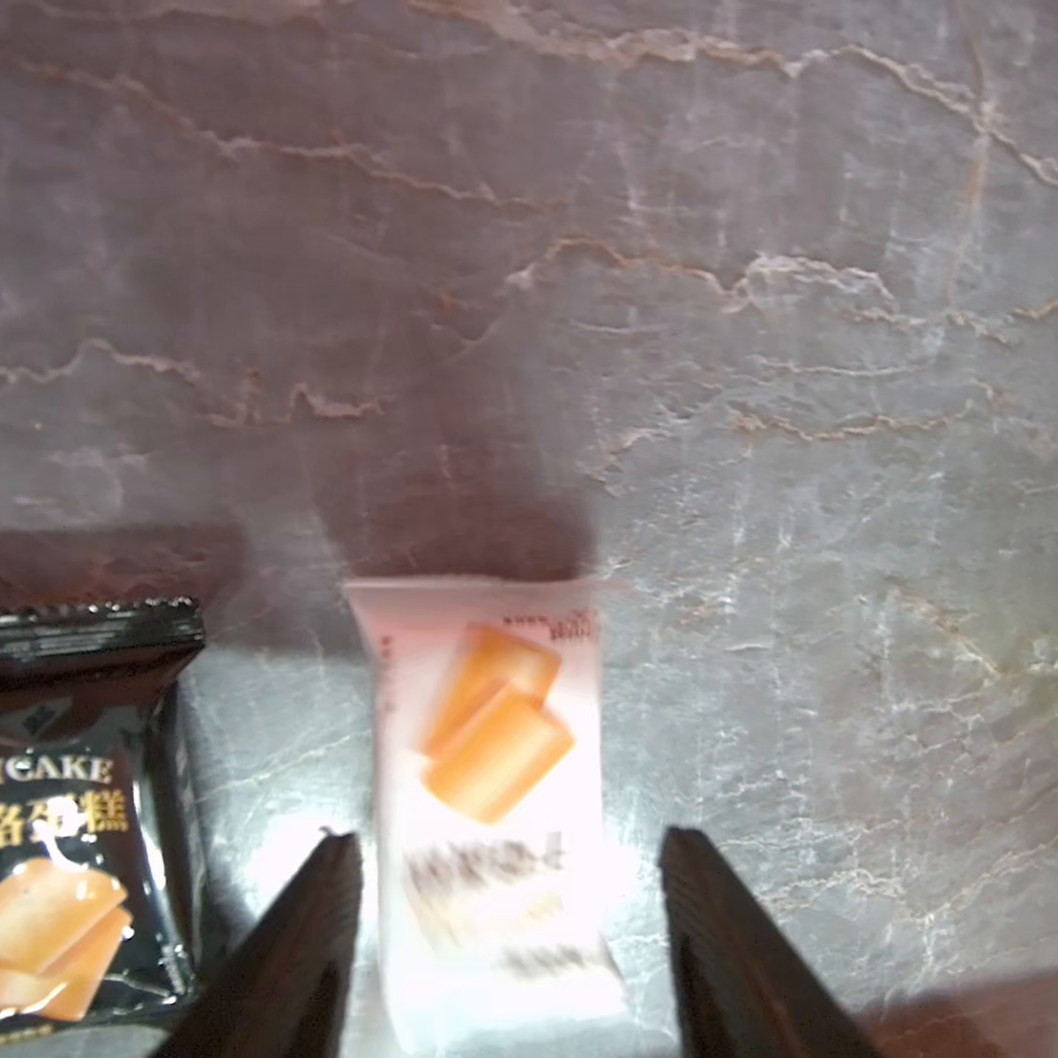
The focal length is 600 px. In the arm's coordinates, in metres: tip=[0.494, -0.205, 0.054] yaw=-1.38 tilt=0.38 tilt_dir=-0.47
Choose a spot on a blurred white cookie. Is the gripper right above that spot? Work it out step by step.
Blurred white cookie: at (495, 806)
Spot straight below the gripper: (486, 783)
Gap right in the image: about 0.002 m
Gap up in the image: about -0.005 m
Image right, in the arm's axes = (cos(yaw), sin(yaw)) = (cos(-1.38), sin(-1.38)) = (0.190, -0.982)
Image up, in the arm's axes = (-sin(yaw), cos(yaw)) = (0.982, 0.190)
Move = gap right * image right + gap up * image up = 0.002 * (0.190, -0.982) + (-0.005) * (0.982, 0.190) = (-0.005, -0.003) m
New position = tip + move = (0.494, -0.205) + (-0.005, -0.003) = (0.489, -0.208) m
Length of the move = sqrt((-0.005)^2 + (-0.003)^2) = 0.006 m
Lined up (within 0.02 m)? 0.006 < 0.02, so yes
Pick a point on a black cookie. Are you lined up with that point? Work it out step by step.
Black cookie: at (31, 823)
Spot straight below the gripper: (486, 783)
Gap right in the image: about -0.077 m
Gap up in the image: about 0.004 m
Image right, in the arm's axes = (cos(yaw), sin(yaw)) = (cos(-1.38), sin(-1.38)) = (0.190, -0.982)
Image up, in the arm's axes = (-sin(yaw), cos(yaw)) = (0.982, 0.190)
Move = gap right * image right + gap up * image up = -0.077 * (0.190, -0.982) + 0.004 * (0.982, 0.190) = (-0.011, 0.076) m
New position = tip + move = (0.494, -0.205) + (-0.011, 0.076) = (0.483, -0.129) m
Length of the move = sqrt((-0.011)^2 + 0.076^2) = 0.077 m
Lined up (within 0.02 m)? 0.077 >= 0.02, so no
